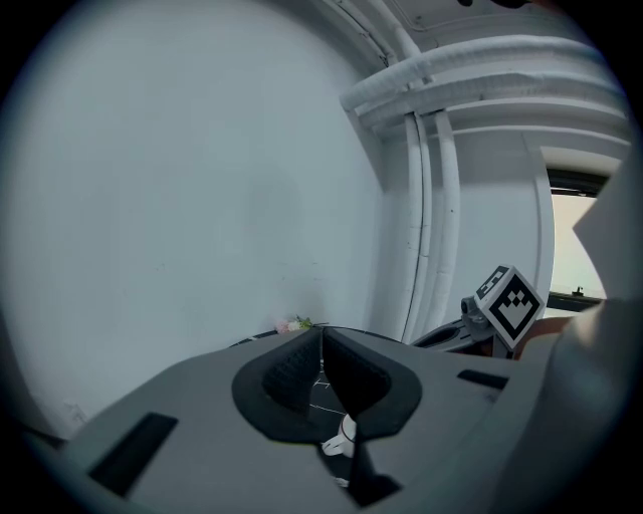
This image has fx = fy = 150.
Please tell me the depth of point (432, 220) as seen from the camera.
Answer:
71 cm
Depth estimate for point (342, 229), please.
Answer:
84 cm
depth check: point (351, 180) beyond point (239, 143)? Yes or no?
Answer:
yes
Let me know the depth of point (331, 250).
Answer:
80 cm
